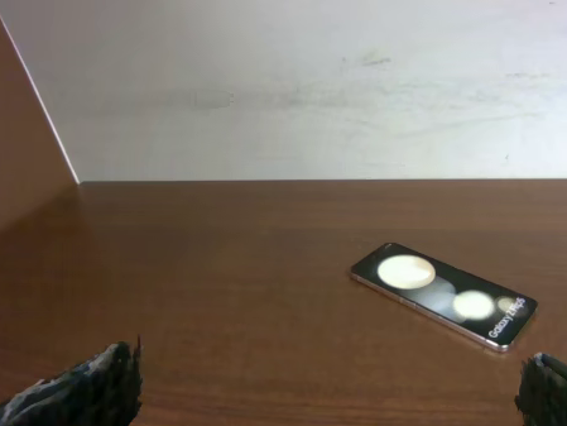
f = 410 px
What is the lateral distance, with direction, from the gripper tips to the phone at pixel (x=443, y=295) in inches?

right: 3.8 in

Measured only along the gripper's pointing direction, how far away from the fingertips is the phone at pixel (x=443, y=295) in inches?

9.5 in

